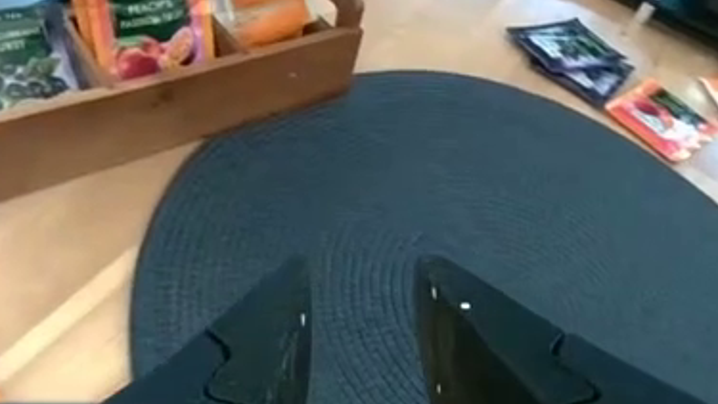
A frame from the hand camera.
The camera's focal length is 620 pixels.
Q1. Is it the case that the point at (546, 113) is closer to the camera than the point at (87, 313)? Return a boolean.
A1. False

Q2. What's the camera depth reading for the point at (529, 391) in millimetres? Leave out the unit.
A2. 67

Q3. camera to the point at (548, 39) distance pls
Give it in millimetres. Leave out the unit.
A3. 516

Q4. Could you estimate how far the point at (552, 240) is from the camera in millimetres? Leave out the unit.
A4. 374

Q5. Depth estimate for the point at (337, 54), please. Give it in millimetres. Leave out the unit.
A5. 378

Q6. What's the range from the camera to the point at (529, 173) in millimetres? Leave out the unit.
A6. 408

